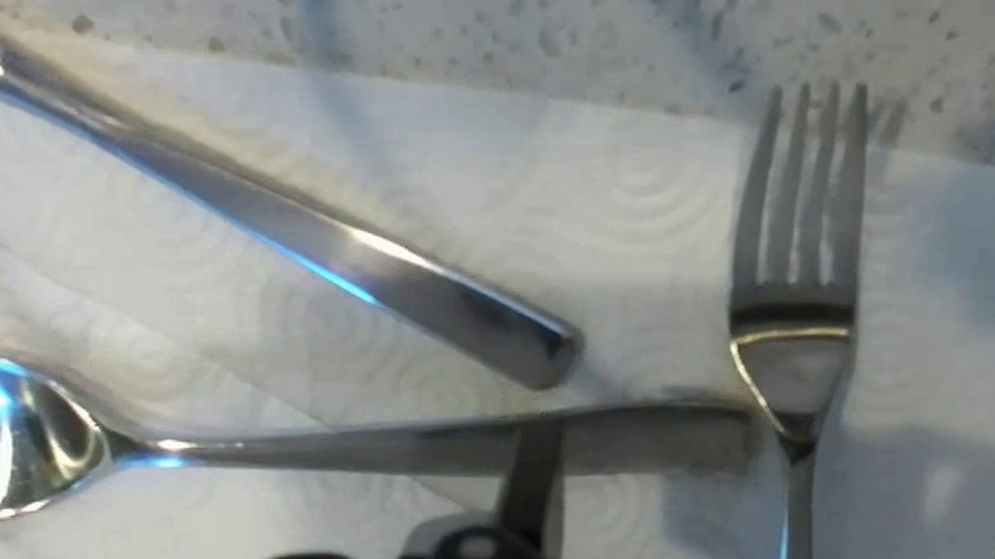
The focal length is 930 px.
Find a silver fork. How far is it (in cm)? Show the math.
Location: (794, 279)
Edge pixels: (740, 373), (844, 381)
Size in pixels = sqrt((844 - 740)^2 + (381 - 373)^2) = 104 px
Actual size ≈ 2.2 cm
Depth = focal length * actual size / size in pixels = 930 * 2.2 / 104 = 19.7 cm
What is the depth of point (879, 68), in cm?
17.7
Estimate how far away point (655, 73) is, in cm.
17.6
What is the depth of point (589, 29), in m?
0.17
